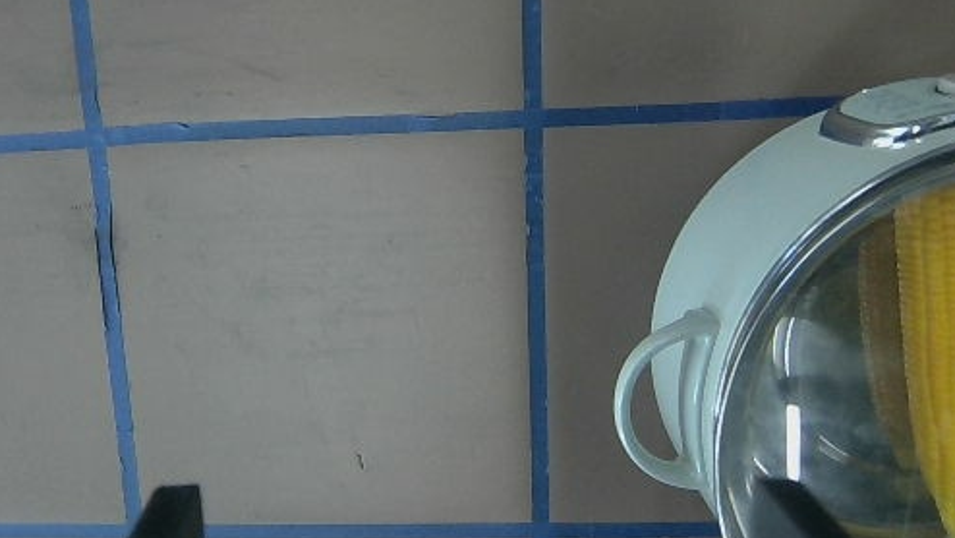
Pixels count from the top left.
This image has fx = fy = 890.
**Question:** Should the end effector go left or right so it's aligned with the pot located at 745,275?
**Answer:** I'm going with right.

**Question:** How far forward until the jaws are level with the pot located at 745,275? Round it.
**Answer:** 8in forward.

